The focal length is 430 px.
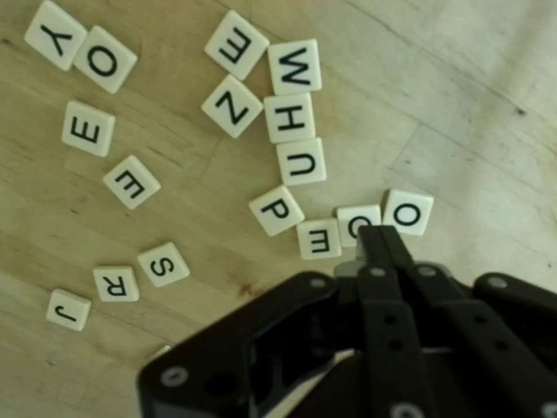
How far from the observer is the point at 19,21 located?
0.560ft

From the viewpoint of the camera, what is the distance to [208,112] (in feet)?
0.570

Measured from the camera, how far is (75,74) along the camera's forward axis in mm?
177

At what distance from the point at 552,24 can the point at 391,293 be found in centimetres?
12.2

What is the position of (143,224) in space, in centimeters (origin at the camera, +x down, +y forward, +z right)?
(0.7, 20.1, -6.3)

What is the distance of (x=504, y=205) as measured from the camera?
0.181 m

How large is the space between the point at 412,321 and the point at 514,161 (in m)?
0.113

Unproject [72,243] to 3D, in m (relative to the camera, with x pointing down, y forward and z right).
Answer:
(0.017, 0.209, -0.099)

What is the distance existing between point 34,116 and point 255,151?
94mm

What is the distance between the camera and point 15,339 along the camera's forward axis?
236 mm

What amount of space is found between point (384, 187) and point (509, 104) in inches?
2.31

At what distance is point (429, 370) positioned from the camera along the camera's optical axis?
8.7 centimetres

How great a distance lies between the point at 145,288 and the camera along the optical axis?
0.705 ft

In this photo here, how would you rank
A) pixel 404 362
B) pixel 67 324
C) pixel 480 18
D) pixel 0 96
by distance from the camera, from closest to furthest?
pixel 404 362
pixel 480 18
pixel 0 96
pixel 67 324

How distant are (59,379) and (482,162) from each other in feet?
0.814

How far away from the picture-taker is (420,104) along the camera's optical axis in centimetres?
16.8

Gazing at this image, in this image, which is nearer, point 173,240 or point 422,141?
point 422,141

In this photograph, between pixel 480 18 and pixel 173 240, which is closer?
pixel 480 18

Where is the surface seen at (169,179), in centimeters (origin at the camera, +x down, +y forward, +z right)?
(-1.3, 19.1, -4.8)

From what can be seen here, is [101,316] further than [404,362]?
Yes

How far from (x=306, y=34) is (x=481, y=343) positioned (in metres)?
0.125

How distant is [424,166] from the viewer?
17.8cm

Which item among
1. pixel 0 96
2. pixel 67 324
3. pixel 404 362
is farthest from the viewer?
pixel 67 324
